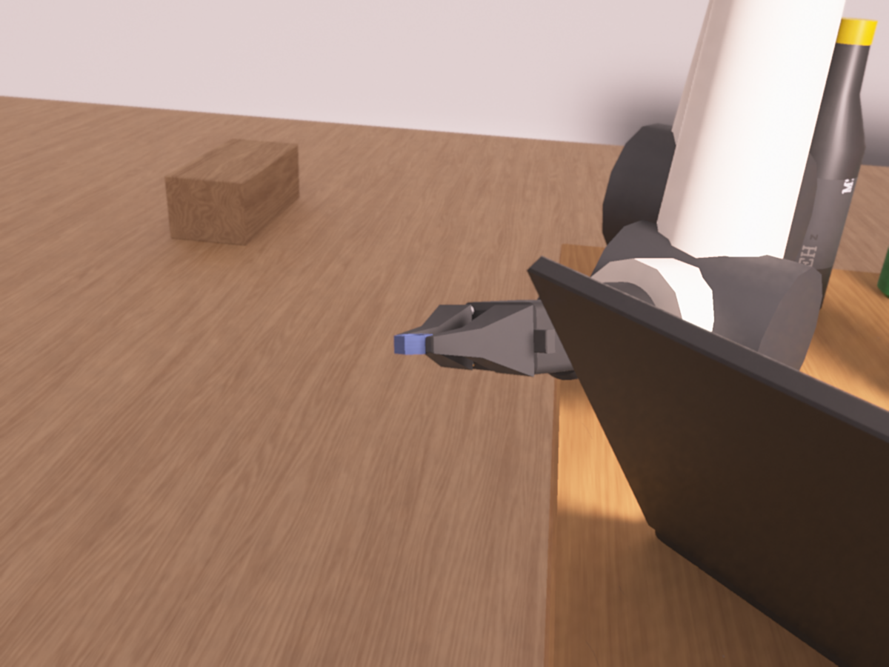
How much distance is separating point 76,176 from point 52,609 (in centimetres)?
285.1

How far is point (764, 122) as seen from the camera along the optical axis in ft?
1.588

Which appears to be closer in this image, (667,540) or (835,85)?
(667,540)

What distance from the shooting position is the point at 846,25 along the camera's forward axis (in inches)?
23.88

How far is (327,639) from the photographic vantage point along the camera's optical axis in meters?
1.361

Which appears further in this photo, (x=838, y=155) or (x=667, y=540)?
(x=838, y=155)

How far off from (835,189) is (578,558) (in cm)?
41.1

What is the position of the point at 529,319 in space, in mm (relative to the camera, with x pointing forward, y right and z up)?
(377, 39, 7)

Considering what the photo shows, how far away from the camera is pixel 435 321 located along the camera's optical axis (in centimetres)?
41.0

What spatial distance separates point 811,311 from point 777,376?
31.6cm

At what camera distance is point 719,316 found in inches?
18.02

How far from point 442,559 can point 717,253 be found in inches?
46.62

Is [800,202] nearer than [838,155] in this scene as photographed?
Yes

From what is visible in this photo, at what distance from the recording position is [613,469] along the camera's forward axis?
465mm

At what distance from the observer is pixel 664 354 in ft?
0.822

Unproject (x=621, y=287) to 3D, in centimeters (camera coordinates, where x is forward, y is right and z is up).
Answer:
(45.0, 9.9, 2.5)

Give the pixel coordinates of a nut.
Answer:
(410, 344)

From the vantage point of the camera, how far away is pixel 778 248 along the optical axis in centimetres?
49.1
